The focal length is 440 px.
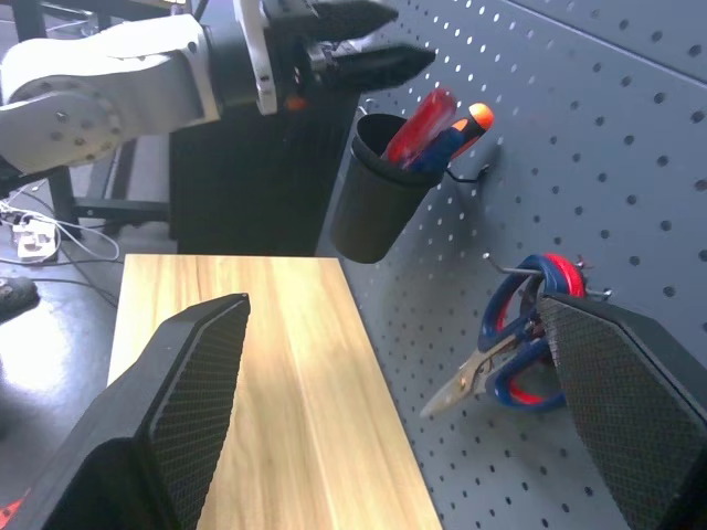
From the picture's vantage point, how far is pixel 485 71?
35.2 cm

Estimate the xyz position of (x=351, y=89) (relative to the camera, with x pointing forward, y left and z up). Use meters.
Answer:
(0.289, -0.003, 0.116)

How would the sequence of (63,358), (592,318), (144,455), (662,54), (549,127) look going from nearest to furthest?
(144,455) → (592,318) → (662,54) → (549,127) → (63,358)

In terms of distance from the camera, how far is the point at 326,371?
496mm

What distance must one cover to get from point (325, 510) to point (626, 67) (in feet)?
1.31

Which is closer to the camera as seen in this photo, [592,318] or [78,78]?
[592,318]

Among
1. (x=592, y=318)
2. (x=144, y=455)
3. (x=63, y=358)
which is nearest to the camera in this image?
(x=144, y=455)

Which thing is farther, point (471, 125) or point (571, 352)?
point (471, 125)

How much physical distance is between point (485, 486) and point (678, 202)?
10.44 inches

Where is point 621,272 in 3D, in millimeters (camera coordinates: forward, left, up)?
(248, -157, -5)

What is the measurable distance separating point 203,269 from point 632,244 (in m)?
0.48

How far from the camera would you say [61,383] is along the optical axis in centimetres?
111.3

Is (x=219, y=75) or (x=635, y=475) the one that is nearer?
(x=635, y=475)

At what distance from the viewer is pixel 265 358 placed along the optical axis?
0.49 m

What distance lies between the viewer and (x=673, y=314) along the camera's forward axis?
223 millimetres

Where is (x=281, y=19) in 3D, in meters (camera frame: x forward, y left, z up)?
(0.258, 0.040, 0.146)

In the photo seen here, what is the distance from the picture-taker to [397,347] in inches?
19.95

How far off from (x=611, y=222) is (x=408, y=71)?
0.526 feet

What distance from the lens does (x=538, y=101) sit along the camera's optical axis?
0.993ft

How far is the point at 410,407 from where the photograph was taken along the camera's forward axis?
47.5 centimetres

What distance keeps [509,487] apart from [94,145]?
14.98 inches

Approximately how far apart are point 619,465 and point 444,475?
38.1cm

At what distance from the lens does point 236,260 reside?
60.1 centimetres
